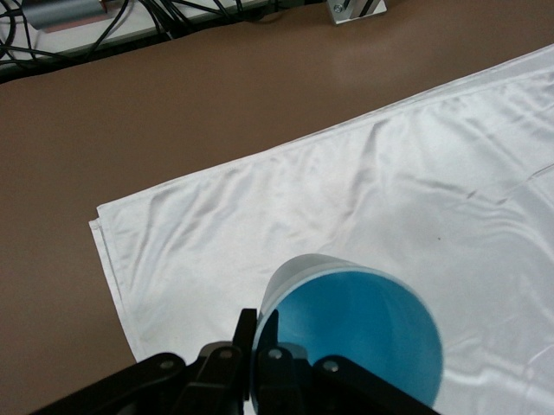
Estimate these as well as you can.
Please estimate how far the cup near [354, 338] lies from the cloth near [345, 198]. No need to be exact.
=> Around 0.29 m
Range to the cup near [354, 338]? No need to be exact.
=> Around 0.20 m
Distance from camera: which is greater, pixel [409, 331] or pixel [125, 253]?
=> Pixel [125, 253]
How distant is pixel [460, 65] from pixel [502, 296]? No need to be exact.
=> Around 0.34 m
